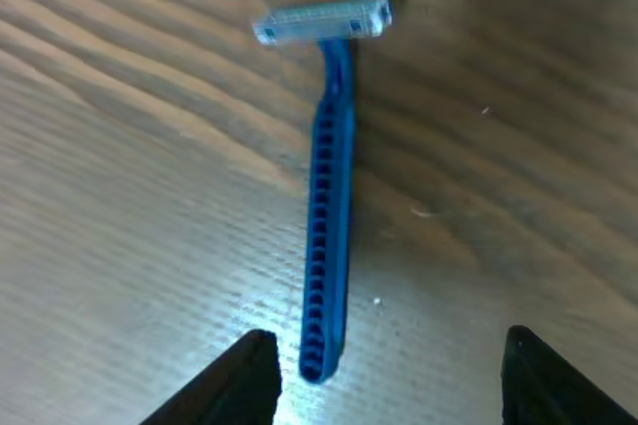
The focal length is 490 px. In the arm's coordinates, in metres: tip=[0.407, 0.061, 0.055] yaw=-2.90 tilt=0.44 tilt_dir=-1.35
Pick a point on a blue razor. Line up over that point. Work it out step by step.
Blue razor: pixel (325, 210)
Where the gripper would land: (371, 280)
Gap right in the picture ≈ -0.015 m
Gap up in the picture ≈ 0.023 m
Picture right, in the arm's axes = (cos(yaw), sin(yaw)) = (cos(-2.90), sin(-2.90)) = (-0.971, -0.239)
Picture up, in the arm's axes = (-sin(yaw), cos(yaw)) = (0.239, -0.971)
Move = gap right · picture right + gap up · picture up = -0.015 · (-0.971, -0.239) + 0.023 · (0.239, -0.971) = (0.020, -0.019) m
Target = tip + move = (0.407, 0.061) + (0.020, -0.019) = (0.427, 0.042) m
Length of the move = √(0.020² + (-0.019)²) = 0.028 m
Lined up to begin with (within 0.02 m)? 0.028 ≥ 0.02, so no
